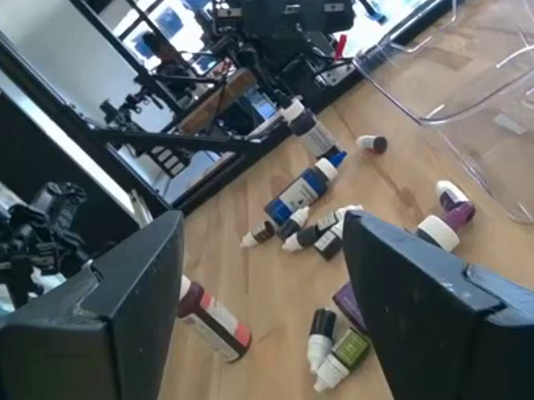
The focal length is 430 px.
In this photo, which way should my eyes move to go from the bottle at (200, 309) to the white cap at (434, 226), left or right?
A: left
B: right
=> B
Suppose you tipped the photo onto its side so its top edge faced right. Which of the white cap at (434, 226) or the bottle at (200, 309) would sit nearer the right edge?
A: the white cap
B: the bottle
=> A
If the image were mirrored left-to-right, which side would the bottle at (200, 309) be on relative to the white cap at (434, 226), right or left?
A: right
B: left
=> A
